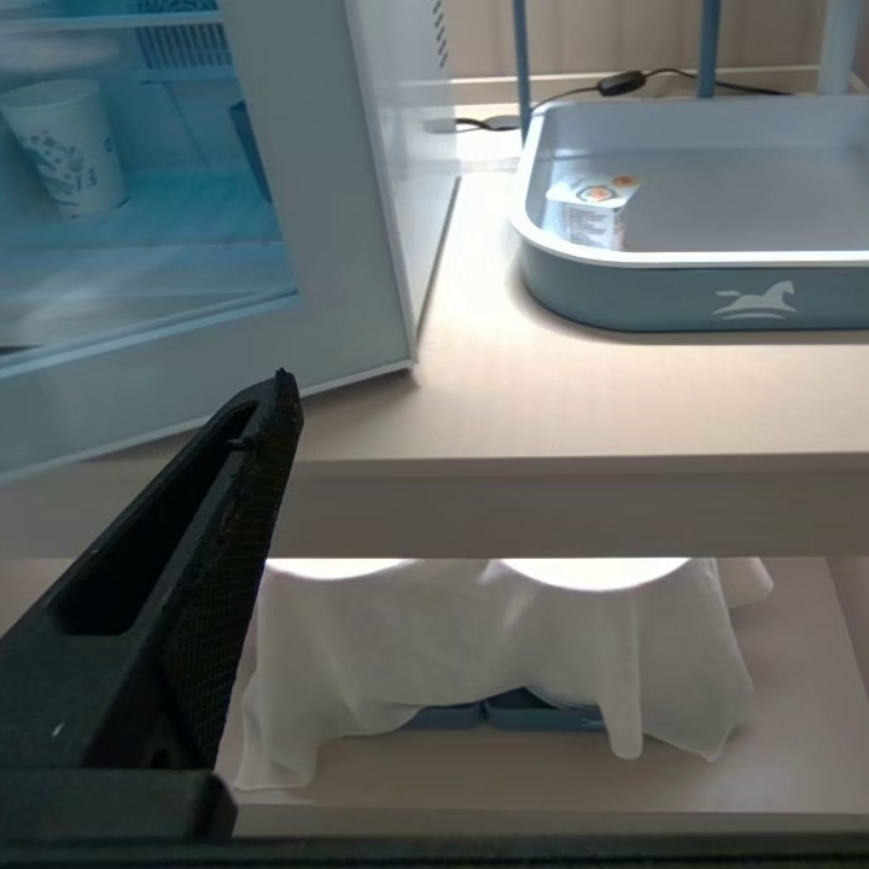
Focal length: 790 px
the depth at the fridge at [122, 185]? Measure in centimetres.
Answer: ~64.3 centimetres
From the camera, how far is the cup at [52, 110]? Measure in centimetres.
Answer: ~58.0 centimetres
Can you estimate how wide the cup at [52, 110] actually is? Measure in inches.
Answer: ~2.4 inches
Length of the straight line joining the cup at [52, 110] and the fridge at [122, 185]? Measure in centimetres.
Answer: ~7.5 centimetres
